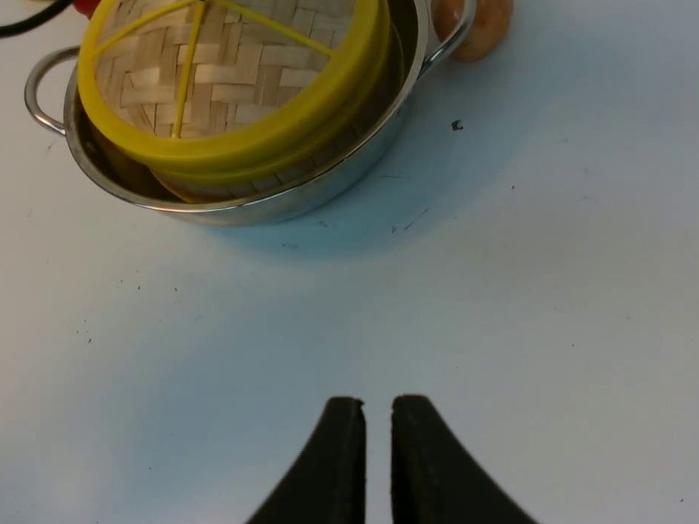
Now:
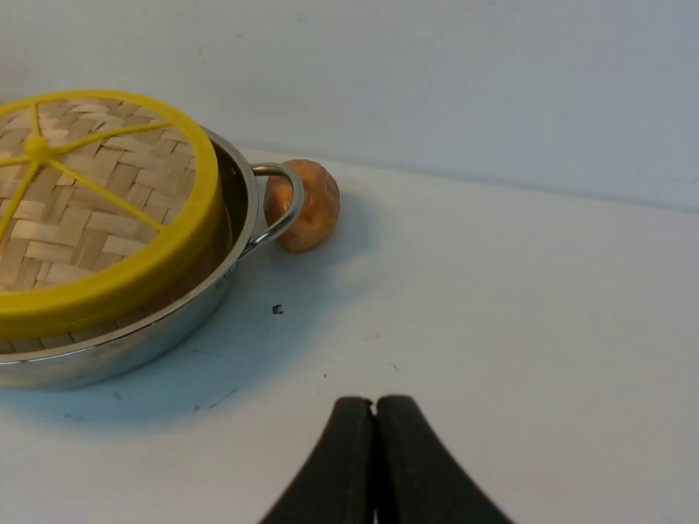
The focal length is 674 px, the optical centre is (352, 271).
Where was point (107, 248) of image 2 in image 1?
[284, 82]
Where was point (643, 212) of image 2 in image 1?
out of view
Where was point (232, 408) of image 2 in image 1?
[422, 228]
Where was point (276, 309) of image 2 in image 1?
[455, 125]
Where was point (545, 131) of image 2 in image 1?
out of view
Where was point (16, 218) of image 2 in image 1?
[196, 63]
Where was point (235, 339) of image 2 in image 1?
[415, 160]
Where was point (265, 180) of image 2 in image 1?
out of view
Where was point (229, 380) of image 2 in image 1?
[415, 202]
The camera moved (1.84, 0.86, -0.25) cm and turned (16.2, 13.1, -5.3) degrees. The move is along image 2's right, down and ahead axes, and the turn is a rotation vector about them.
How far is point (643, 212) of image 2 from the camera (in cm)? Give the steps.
In image 1: out of view, so can't triangulate
Depth by eye ≈ 57.7 cm
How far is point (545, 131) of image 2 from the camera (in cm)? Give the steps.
In image 1: out of view, so can't triangulate
Depth by eye ≈ 56.5 cm
